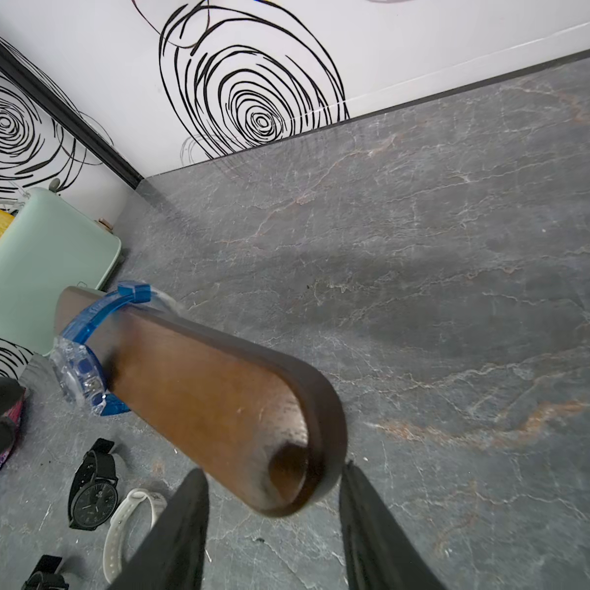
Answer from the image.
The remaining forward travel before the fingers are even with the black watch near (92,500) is 0.140m.
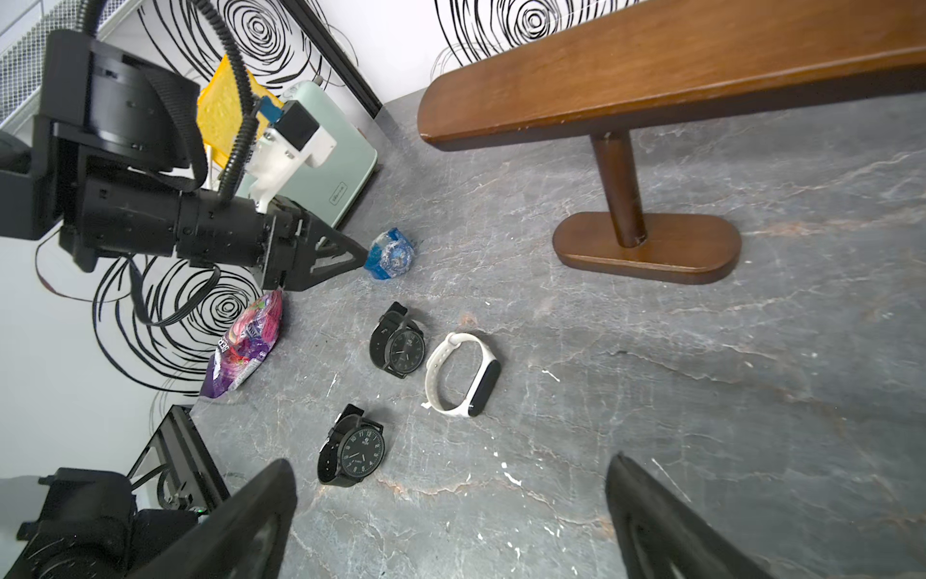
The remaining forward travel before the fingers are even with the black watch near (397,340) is 0.187m.
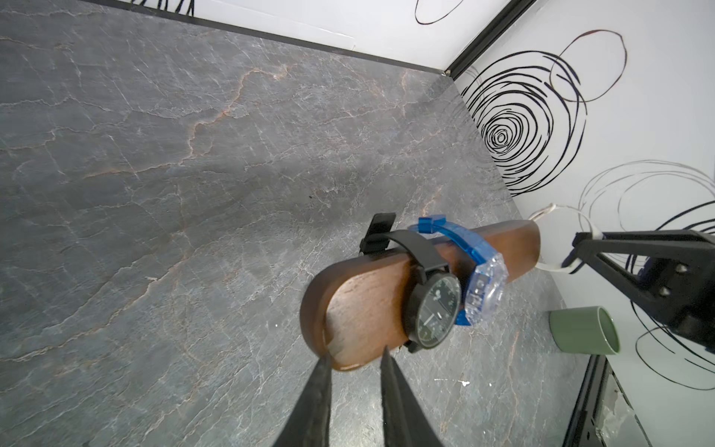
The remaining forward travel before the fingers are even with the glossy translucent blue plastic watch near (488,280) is 0.056m.
